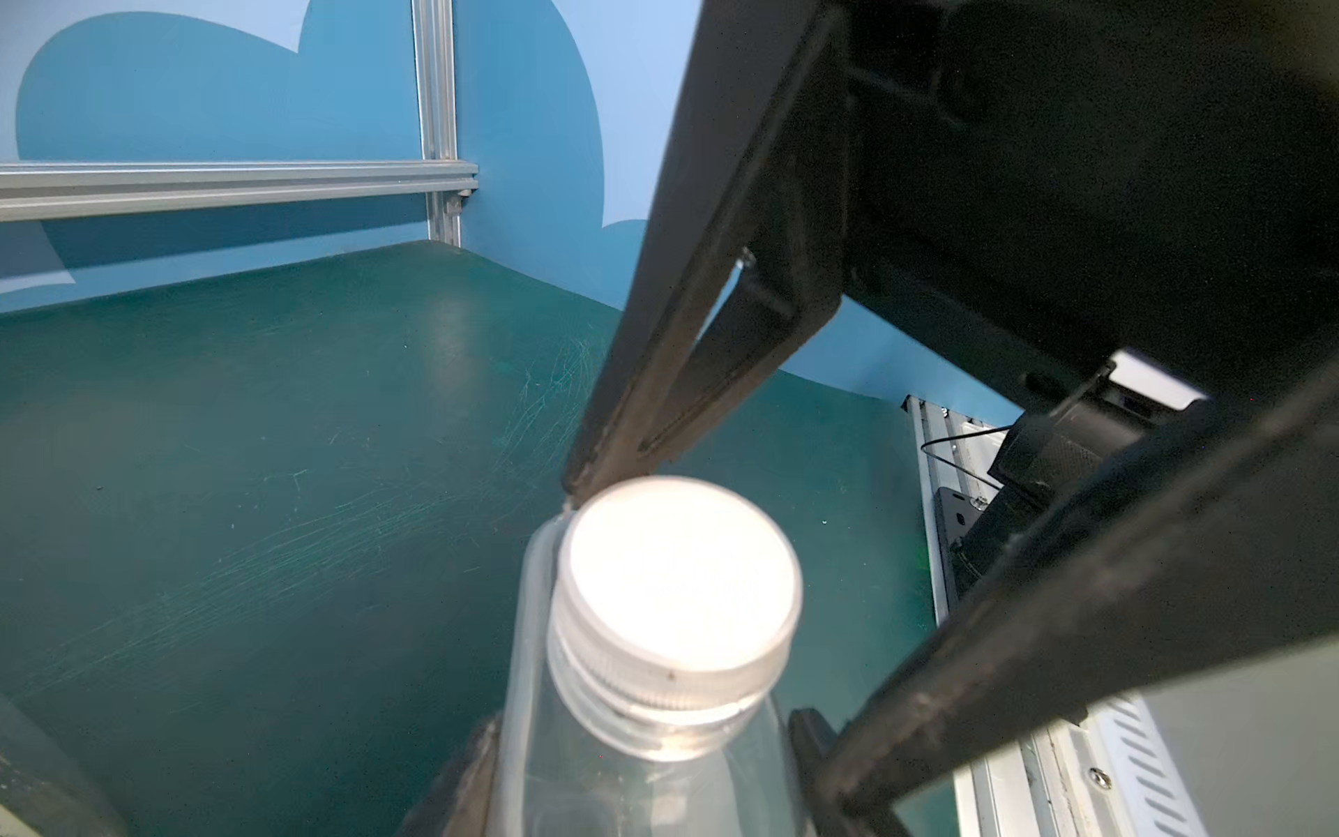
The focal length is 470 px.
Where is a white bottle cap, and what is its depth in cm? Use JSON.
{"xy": [676, 591], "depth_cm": 7.3}
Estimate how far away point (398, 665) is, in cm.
21.1
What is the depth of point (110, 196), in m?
0.362
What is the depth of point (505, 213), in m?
0.643
